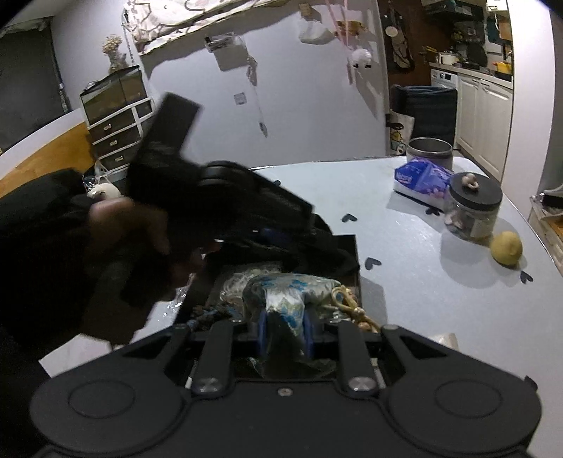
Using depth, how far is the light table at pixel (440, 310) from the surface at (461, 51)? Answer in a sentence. The light table at pixel (440, 310) and the surface at (461, 51) are 3.224 m apart.
